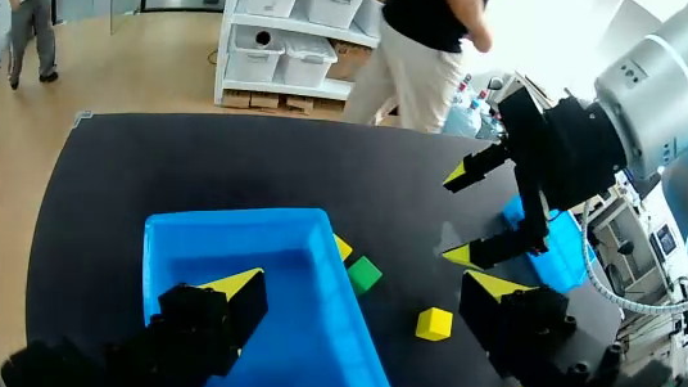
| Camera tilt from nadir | 42° |
